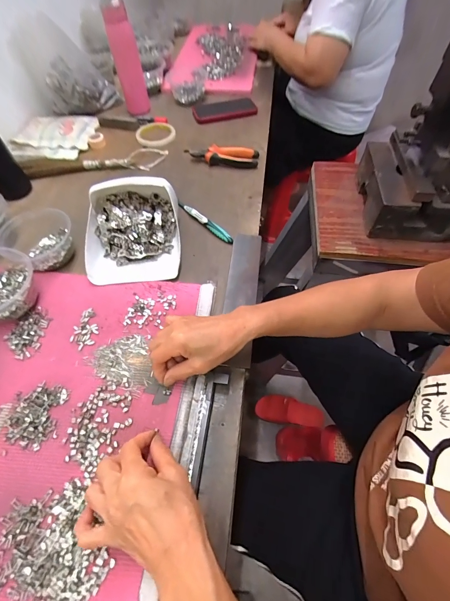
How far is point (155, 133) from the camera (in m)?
0.723
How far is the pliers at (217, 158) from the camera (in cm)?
65.5
